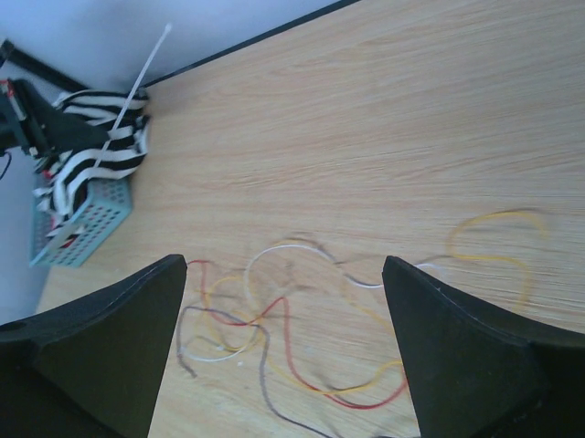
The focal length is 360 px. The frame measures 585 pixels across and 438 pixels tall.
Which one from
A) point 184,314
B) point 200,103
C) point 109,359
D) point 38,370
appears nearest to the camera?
point 38,370

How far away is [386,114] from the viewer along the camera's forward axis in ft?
1.256

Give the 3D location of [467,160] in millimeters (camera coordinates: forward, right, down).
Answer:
(317, 154, -54)

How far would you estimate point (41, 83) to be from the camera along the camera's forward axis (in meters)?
0.812

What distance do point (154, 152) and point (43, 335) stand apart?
65.2cm

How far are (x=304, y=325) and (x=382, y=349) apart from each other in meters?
0.086

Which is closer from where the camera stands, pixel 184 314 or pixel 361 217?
pixel 361 217

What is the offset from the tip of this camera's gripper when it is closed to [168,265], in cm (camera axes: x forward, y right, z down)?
(-2.1, -4.0, -0.2)

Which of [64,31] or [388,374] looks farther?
[64,31]

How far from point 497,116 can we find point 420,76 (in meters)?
0.096

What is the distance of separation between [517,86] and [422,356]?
299mm

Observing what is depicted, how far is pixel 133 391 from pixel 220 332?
0.347 metres

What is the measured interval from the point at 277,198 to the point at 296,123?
10.2cm

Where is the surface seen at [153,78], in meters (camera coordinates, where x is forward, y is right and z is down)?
(0.794, -0.315, -0.319)

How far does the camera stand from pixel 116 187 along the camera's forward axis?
25.11 inches

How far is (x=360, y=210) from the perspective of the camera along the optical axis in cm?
36.9

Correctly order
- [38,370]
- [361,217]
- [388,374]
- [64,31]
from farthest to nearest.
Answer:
[64,31]
[361,217]
[388,374]
[38,370]

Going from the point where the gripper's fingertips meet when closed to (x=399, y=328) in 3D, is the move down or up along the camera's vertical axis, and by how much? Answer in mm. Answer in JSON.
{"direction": "down", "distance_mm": 21}

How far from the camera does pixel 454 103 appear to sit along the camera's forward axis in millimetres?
340

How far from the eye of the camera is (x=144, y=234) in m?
0.601

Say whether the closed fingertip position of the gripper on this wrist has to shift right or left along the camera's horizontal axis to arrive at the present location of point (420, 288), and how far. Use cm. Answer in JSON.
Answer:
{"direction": "right", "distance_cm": 4.5}

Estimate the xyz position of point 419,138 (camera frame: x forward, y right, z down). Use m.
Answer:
(0.352, 0.122, -0.082)

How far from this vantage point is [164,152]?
643 mm

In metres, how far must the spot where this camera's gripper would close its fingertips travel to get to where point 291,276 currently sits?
0.251

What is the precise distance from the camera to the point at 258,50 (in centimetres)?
55.9

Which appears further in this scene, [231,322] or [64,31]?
[64,31]

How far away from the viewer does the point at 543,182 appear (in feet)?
0.908
